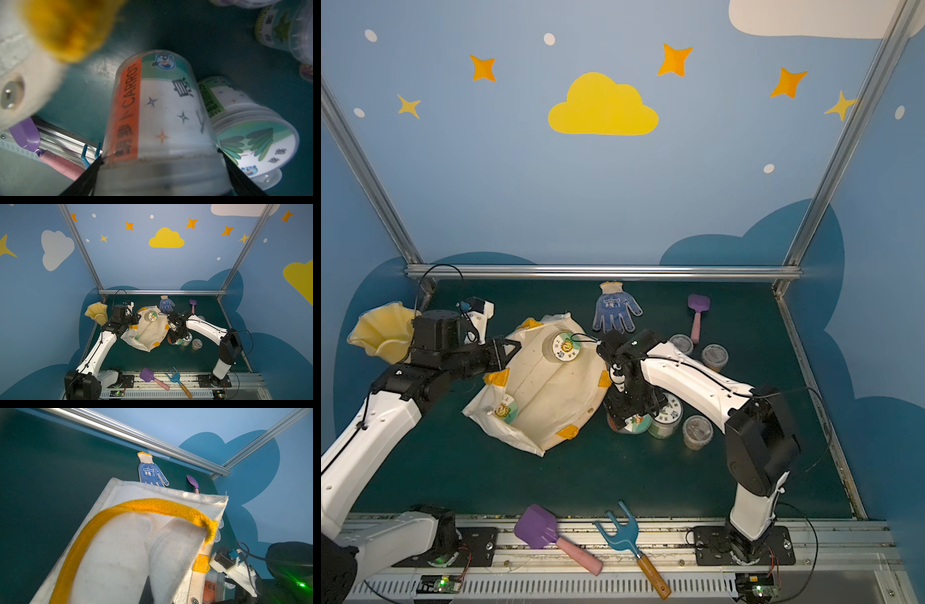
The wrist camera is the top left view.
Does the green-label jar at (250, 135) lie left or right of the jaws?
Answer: right
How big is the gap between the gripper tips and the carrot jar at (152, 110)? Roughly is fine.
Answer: approximately 5 centimeters
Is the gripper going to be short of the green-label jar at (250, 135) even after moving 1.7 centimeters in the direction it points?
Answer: no
